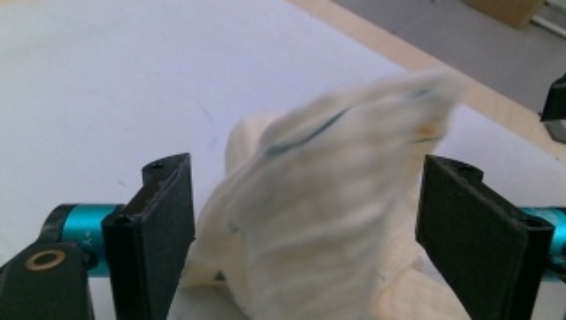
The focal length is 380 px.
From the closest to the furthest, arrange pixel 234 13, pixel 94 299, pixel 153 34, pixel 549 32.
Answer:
pixel 94 299, pixel 153 34, pixel 234 13, pixel 549 32

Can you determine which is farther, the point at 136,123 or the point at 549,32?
the point at 549,32

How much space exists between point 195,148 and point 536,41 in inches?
115.89

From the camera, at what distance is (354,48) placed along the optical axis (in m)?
0.362

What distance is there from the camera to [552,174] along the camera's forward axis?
29.6cm

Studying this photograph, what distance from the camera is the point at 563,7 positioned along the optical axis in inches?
115.66

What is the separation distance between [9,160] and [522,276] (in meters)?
0.214

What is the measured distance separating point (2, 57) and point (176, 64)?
0.355 ft

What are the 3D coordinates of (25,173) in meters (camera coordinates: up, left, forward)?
(-0.006, 0.126, 0.181)

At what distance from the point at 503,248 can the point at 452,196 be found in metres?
0.019

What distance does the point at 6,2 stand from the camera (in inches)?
10.97

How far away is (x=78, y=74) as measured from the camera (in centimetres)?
24.0

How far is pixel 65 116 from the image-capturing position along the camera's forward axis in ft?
0.700

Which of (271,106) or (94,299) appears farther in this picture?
(271,106)

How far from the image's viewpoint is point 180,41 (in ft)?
0.973

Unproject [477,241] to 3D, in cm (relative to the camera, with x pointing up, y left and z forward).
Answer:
(-1.7, -3.9, 7.9)

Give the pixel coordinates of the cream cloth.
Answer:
(336,217)

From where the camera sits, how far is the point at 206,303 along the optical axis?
161mm
